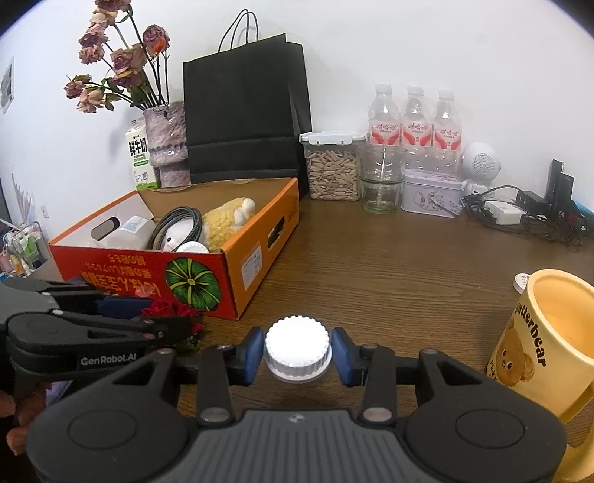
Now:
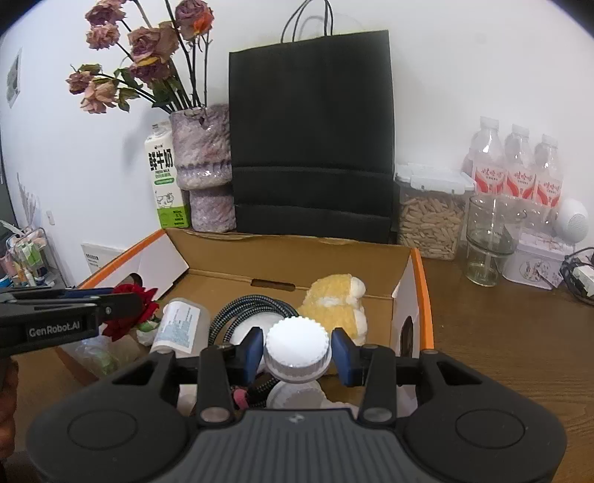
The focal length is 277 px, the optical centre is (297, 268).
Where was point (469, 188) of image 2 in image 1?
[356, 139]
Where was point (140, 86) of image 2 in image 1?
[121, 90]
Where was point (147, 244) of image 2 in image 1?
[124, 199]
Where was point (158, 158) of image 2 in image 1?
[136, 145]
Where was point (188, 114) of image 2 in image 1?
[155, 110]
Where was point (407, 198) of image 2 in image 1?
[310, 153]
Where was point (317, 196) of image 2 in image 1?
[245, 160]
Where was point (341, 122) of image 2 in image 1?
[257, 104]
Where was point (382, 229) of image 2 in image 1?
hidden
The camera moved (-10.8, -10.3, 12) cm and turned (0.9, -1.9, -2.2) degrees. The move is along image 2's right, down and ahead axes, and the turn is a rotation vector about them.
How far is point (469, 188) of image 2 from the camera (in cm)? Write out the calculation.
Same point in image 1: (356, 139)
Lens distortion: too large to triangulate
Estimated depth ≈ 31.4 cm
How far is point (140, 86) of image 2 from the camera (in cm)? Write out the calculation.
Same point in image 1: (121, 90)
Lens distortion: too large to triangulate
Estimated depth ≈ 39.8 cm
